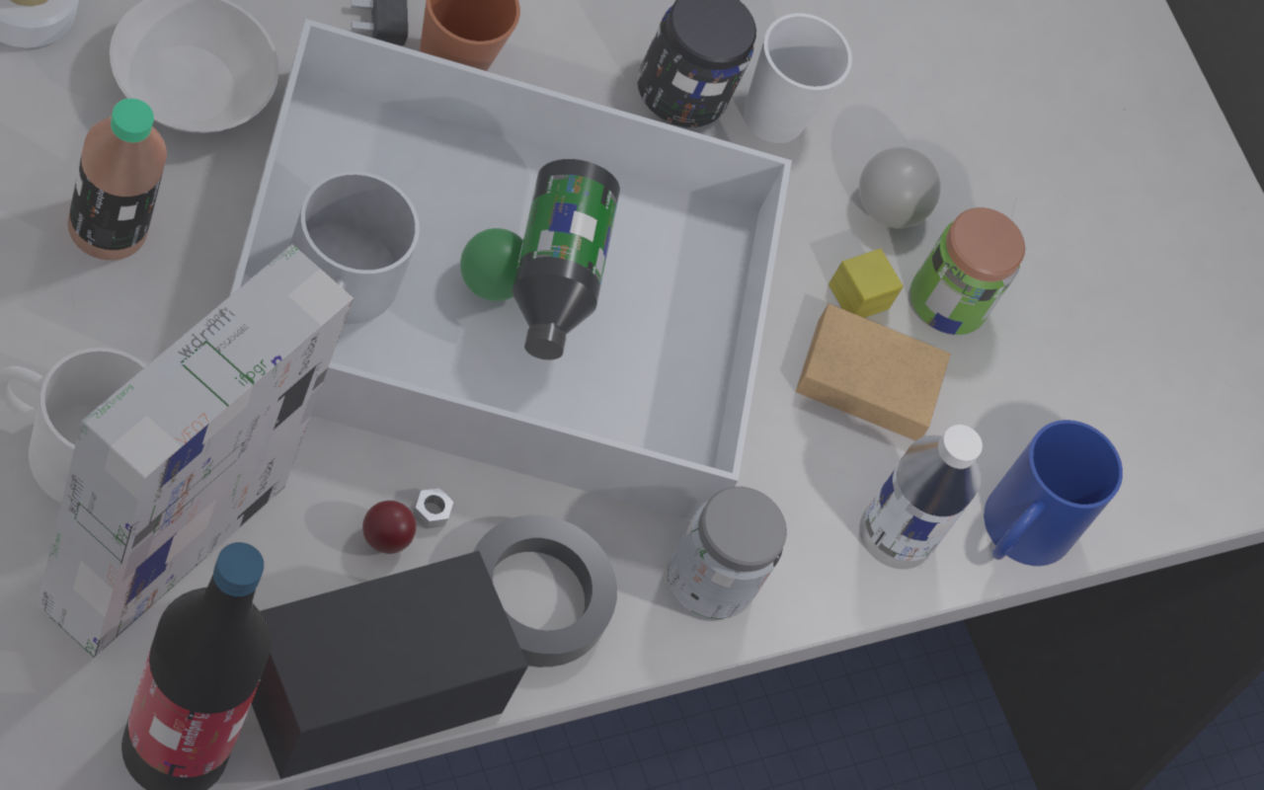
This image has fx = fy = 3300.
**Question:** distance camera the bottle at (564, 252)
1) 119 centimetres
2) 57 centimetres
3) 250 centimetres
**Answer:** 3)

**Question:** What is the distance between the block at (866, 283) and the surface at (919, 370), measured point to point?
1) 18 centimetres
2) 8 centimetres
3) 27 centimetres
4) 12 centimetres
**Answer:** 2)

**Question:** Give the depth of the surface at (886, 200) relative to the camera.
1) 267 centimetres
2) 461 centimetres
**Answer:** 1)

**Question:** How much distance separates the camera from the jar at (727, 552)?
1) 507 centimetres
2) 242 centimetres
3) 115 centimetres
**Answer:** 2)

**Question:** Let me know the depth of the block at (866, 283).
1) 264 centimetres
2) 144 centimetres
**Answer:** 1)

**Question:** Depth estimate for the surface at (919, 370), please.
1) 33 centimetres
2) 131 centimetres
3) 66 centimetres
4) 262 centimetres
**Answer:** 4)

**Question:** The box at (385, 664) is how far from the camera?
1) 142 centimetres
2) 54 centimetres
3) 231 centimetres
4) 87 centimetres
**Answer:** 3)

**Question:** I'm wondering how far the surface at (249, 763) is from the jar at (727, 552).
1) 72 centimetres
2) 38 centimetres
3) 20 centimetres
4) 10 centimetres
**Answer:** 2)

